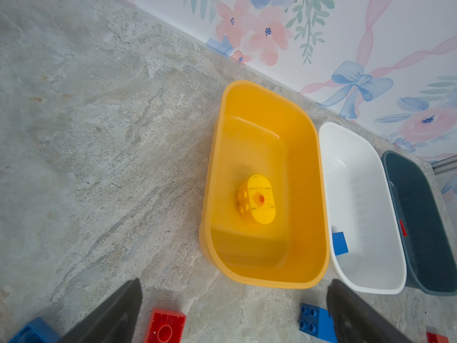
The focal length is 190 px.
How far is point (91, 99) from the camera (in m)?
0.241
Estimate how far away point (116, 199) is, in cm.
21.8
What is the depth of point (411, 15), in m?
0.328
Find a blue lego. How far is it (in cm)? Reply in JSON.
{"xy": [36, 335], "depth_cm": 14.9}
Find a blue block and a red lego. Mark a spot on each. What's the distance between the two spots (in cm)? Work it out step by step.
Blue block: pixel (339, 243), depth ≈ 32.2 cm
Red lego: pixel (165, 328), depth ≈ 18.5 cm
Difference across the image ≈ 24.2 cm
Depth difference = 32.2 - 18.5 = 13.7 cm
Distance = √(difference across the image² + depth difference²) = √(24.2² + 13.7²) = 27.8 cm
